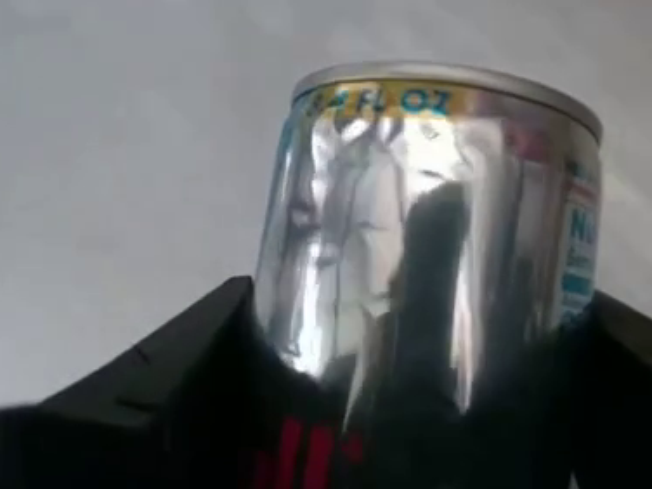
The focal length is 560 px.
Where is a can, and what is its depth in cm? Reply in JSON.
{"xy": [427, 262], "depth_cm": 7.1}
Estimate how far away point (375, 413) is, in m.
0.069
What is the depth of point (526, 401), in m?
0.071
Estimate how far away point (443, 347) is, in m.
0.070
